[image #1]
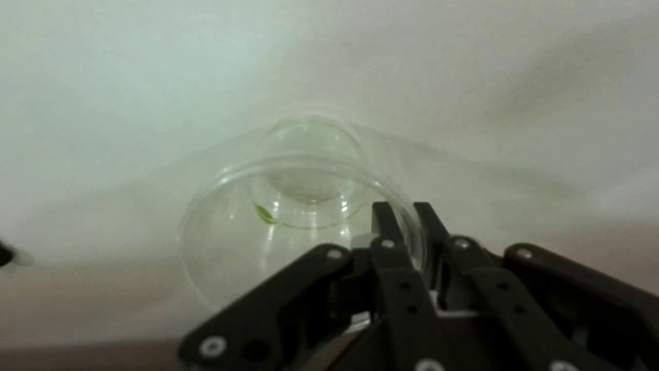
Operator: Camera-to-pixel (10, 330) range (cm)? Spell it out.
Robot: Twenty-nine centimetres
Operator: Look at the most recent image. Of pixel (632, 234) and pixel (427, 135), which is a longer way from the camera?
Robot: Pixel (632, 234)
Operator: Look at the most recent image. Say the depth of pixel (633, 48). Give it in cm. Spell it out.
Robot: Eighteen centimetres
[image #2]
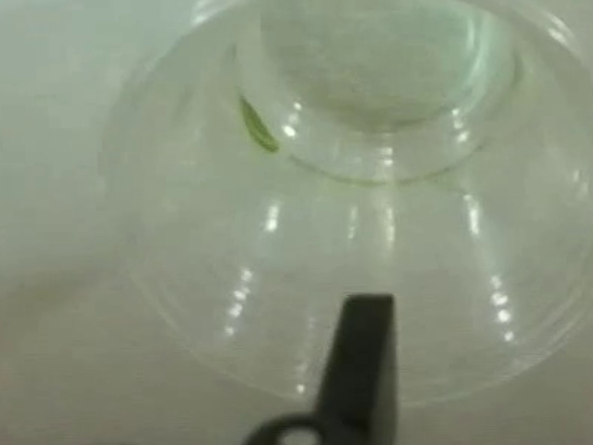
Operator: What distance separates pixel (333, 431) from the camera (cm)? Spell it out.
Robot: Twelve centimetres
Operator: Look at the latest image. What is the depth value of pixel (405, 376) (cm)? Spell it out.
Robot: Twenty-nine centimetres
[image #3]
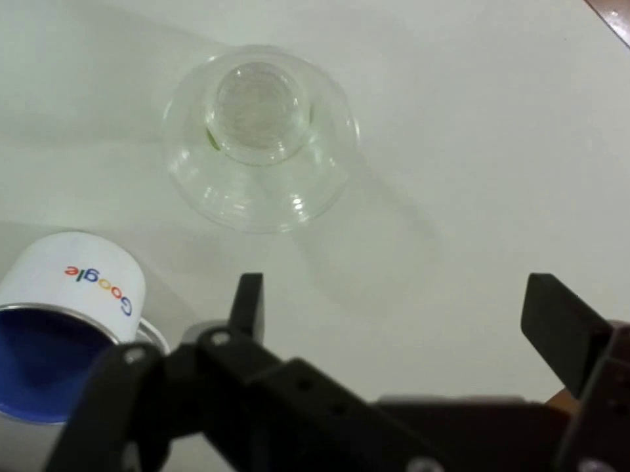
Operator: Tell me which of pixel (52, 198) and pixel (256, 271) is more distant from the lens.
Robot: Pixel (256, 271)
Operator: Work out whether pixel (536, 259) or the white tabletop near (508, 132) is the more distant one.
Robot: Pixel (536, 259)
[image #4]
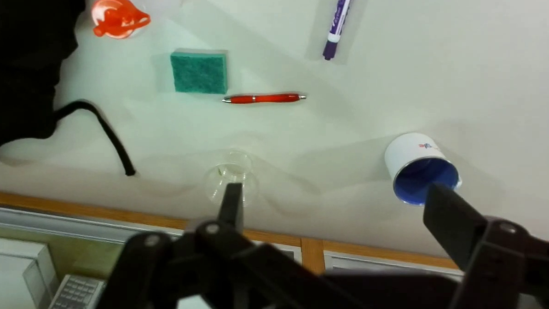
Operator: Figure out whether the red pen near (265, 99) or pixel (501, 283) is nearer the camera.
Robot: Pixel (501, 283)
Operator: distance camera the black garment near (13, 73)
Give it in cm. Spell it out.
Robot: Forty-nine centimetres
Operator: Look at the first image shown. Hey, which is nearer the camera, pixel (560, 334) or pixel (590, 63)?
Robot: Pixel (560, 334)
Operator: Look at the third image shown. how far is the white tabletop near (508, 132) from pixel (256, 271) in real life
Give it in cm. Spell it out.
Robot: Twenty centimetres
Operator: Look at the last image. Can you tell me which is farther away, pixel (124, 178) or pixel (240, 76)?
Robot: Pixel (124, 178)
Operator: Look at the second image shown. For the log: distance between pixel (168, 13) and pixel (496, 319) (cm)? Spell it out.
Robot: Eleven centimetres
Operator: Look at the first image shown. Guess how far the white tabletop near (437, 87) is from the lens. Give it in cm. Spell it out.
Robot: Nineteen centimetres
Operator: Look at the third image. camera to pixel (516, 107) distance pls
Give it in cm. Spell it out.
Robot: Thirty-two centimetres
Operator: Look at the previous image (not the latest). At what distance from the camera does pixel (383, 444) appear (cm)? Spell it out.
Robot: Seven centimetres
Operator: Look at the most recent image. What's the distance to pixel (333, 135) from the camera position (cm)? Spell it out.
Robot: Fifty-nine centimetres
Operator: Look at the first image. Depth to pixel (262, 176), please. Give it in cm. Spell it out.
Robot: Twenty-one centimetres
